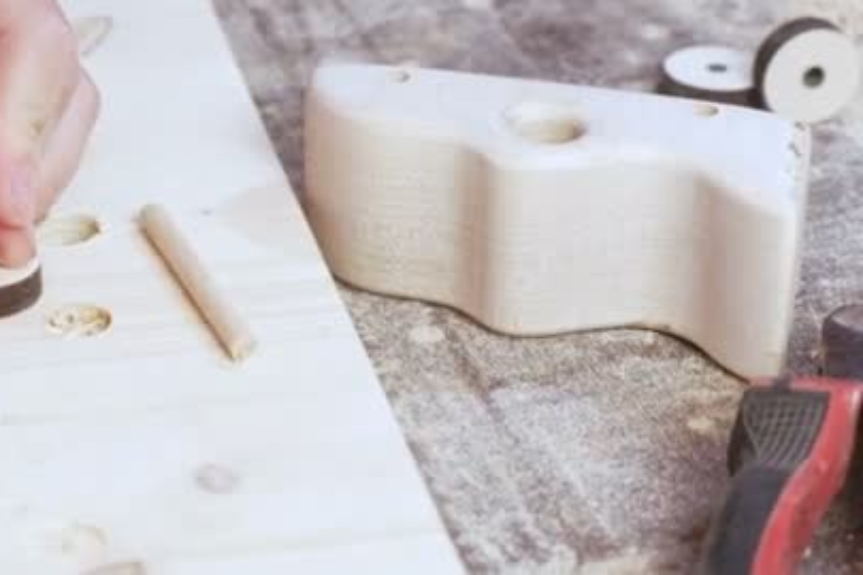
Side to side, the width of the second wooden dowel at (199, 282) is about 0.8 cm.
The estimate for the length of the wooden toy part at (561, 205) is 13.4 cm.
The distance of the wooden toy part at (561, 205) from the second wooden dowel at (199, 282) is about 9.9 cm.
